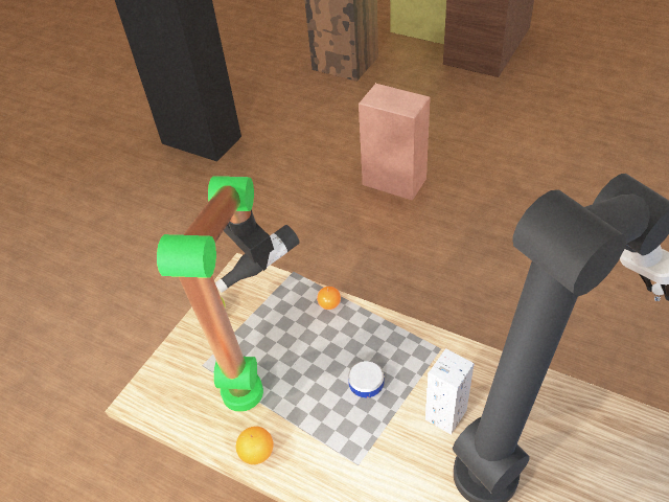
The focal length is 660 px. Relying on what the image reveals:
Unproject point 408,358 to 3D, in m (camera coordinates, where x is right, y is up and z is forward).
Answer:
(0.182, -0.265, 1.625)

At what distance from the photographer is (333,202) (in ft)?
9.533

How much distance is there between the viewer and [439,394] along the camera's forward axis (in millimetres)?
1394

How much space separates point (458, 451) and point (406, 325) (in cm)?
42.6

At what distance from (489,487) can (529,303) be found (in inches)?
19.08

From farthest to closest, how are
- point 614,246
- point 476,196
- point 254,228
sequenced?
point 476,196
point 254,228
point 614,246

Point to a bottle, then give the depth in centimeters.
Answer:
(250, 269), 163.8 centimeters

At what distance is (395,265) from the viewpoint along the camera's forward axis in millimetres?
2636

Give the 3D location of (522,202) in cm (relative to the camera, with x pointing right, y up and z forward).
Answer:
(81.4, 21.1, 282.7)

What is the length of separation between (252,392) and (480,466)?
0.554 metres

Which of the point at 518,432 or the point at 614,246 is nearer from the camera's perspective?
the point at 614,246

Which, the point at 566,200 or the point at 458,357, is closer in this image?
the point at 566,200

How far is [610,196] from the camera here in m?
1.158

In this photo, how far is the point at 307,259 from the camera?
2.688m

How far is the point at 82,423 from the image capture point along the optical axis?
226.3 centimetres

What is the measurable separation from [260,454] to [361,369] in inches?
12.04

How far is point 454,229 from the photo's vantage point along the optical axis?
2.745m

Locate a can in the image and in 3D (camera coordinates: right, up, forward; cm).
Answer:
[366, 379], at (7.6, -30.1, 155.4)

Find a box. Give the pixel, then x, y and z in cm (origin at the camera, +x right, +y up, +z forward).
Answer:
(448,390), at (23.7, -28.9, 135.8)

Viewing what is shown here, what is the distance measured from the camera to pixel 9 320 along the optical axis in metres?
2.585
